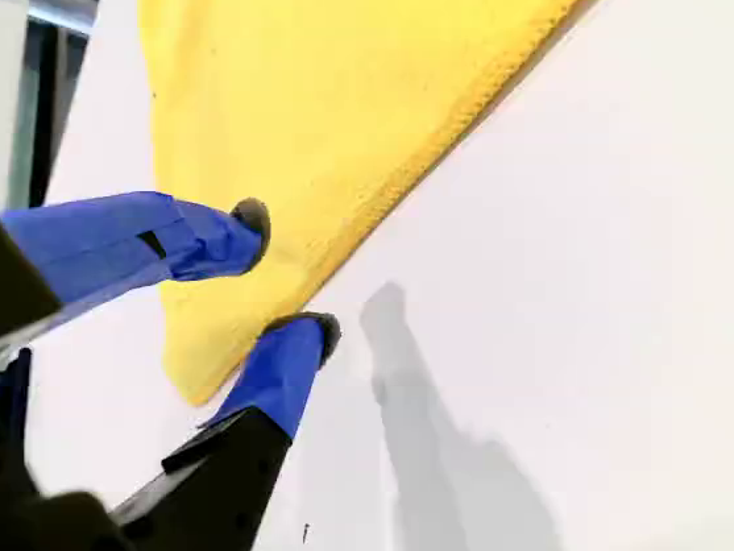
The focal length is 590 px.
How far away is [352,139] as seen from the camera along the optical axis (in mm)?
195

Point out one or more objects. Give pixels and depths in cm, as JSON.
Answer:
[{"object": "towel", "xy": [331, 75], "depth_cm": 21.4}]

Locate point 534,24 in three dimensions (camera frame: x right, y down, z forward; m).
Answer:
(0.038, -0.057, 0.135)

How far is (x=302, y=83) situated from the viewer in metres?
0.23

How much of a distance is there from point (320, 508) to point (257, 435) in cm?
9.6

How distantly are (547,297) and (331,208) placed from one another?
9.2 centimetres

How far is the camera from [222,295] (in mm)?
270

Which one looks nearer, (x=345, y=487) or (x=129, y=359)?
(x=345, y=487)

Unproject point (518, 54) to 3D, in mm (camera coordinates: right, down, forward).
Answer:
(35, -52, 139)

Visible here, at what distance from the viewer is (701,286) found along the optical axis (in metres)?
0.10

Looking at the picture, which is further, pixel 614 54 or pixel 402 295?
pixel 402 295

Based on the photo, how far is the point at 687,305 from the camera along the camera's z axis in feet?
0.34

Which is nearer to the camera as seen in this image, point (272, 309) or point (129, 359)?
point (272, 309)

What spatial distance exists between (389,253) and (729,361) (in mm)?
95

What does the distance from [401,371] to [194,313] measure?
166 mm

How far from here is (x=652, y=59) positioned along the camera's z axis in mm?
115

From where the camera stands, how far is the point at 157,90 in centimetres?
40.1

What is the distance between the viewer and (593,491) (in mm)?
114
